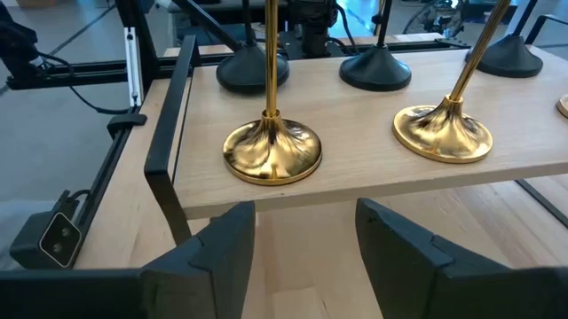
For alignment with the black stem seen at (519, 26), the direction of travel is right.
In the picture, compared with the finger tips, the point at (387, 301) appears lower.
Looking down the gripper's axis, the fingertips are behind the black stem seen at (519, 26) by 24.9 cm.
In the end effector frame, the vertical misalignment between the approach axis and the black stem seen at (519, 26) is 8.6 cm up.
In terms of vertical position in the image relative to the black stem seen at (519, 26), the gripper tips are further down.
